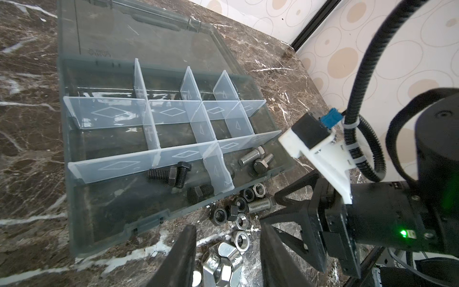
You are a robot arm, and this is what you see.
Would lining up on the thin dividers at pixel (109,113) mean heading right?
No
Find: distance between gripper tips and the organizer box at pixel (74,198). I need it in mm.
~136 millimetres
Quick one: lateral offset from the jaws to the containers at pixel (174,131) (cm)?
8 centimetres to the left
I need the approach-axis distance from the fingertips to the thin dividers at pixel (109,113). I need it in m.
~0.12 metres
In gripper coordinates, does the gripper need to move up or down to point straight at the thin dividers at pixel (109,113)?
Up
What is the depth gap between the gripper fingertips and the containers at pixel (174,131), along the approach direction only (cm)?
~17 centimetres
